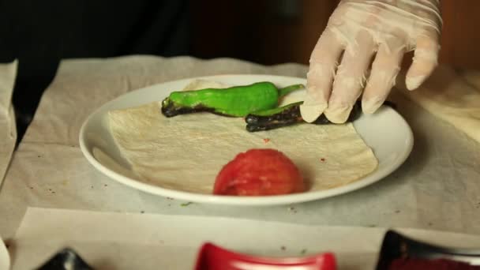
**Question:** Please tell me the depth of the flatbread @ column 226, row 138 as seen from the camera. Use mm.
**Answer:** 793 mm

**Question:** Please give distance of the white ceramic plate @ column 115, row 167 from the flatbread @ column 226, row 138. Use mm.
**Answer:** 108 mm

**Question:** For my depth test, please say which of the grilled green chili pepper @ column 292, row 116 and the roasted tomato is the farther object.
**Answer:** the grilled green chili pepper

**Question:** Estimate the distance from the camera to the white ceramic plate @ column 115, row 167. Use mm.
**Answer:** 731 mm

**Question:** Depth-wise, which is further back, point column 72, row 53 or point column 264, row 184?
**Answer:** point column 72, row 53

